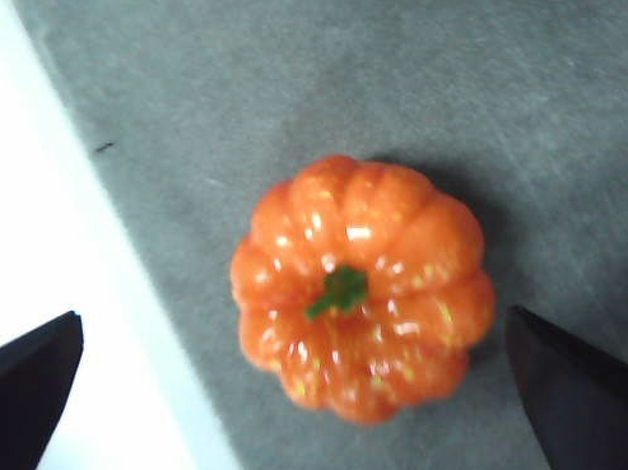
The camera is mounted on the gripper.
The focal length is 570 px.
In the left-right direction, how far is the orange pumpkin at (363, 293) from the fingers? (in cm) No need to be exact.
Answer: 2 cm to the right
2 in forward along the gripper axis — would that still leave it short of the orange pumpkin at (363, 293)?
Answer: No
